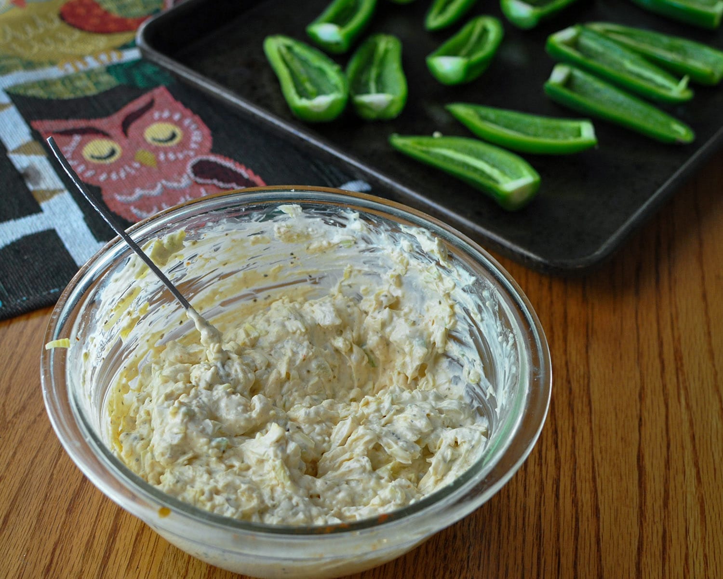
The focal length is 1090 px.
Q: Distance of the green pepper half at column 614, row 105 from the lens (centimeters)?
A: About 59.7 centimeters.
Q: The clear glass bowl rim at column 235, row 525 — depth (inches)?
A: About 14.1 inches.
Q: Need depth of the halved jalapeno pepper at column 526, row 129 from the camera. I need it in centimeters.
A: About 58.0 centimeters.
